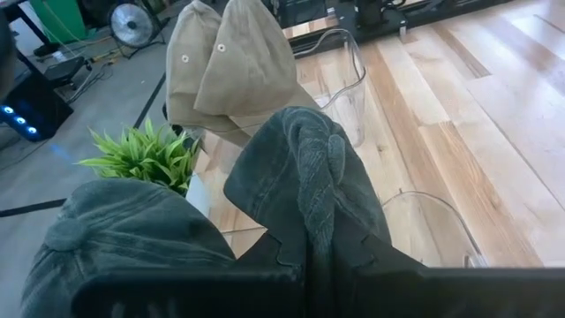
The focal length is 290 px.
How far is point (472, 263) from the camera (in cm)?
26.4
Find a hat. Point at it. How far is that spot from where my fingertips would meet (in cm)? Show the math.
Where the fingertips would meet: at (310, 211), depth ≈ 11.0 cm
Hat: at (228, 91), depth ≈ 32.9 cm
Forward = object depth - fingertip depth = 32.9 - 11.0 = 21.9 cm
Right of the fingertips ≈ -7.5 cm
Down from the fingertips ≈ -10.0 cm
Straight-line distance = sqrt(forward^2 + right^2 + down^2) = sqrt(21.9^2 + (-7.5)^2 + (-10.0)^2) = 25.2 cm
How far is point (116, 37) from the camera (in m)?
3.772
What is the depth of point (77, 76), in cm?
370.6
